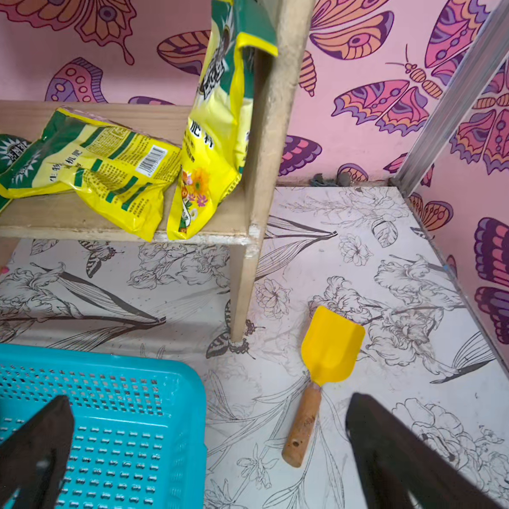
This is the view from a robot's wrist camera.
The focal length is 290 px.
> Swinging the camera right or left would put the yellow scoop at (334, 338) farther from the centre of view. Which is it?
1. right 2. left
2. left
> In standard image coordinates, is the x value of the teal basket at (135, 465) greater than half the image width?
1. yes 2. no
2. no
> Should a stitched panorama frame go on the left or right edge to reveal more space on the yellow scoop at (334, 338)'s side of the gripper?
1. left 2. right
2. right
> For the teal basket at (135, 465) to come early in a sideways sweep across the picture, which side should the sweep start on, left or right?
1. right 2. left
2. left
